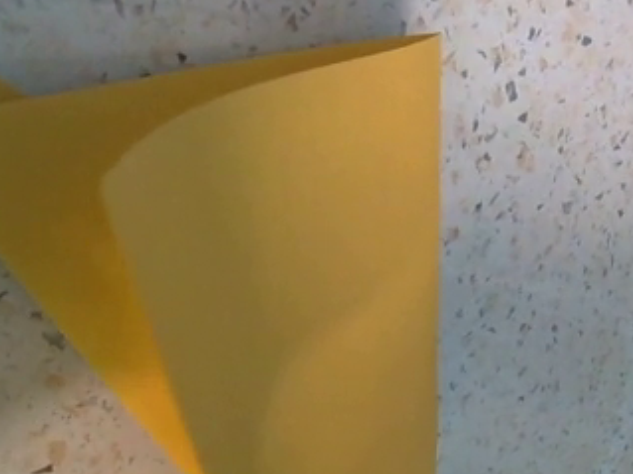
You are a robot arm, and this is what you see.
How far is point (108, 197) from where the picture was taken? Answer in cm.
around 10.7 cm
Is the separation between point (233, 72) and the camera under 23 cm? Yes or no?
yes
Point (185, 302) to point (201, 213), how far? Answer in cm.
around 1.4 cm
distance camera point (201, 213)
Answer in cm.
around 11.8 cm
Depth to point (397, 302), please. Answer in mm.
around 153 mm
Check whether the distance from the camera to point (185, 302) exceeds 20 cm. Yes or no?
no
